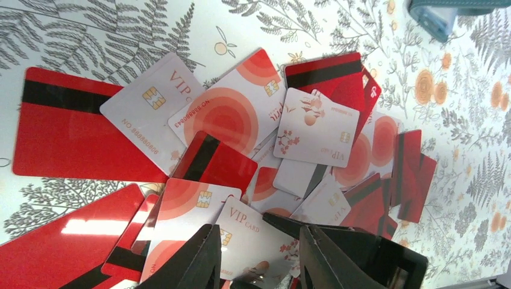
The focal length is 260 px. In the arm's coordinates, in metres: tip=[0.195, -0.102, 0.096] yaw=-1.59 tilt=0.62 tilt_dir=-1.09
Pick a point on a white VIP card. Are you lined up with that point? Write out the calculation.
White VIP card: at (318, 121)
Spot straight below the gripper: (190, 180)
Error right in the image ≈ 0.109 m
Error up in the image ≈ 0.032 m
Image right, in the arm's axes = (cos(yaw), sin(yaw)) = (cos(-1.59), sin(-1.59)) = (-0.019, -1.000)
Image up, in the arm's axes = (-sin(yaw), cos(yaw)) = (1.000, -0.019)
Move = error right * image right + error up * image up = 0.109 * (-0.019, -1.000) + 0.032 * (1.000, -0.019) = (0.030, -0.110) m
Goal = tip + move = (0.195, -0.102) + (0.030, -0.110) = (0.225, -0.212) m
Distance to move = sqrt(0.030^2 + (-0.110)^2) = 0.114 m
Lined up (within 0.02 m)? 0.114 >= 0.02, so no
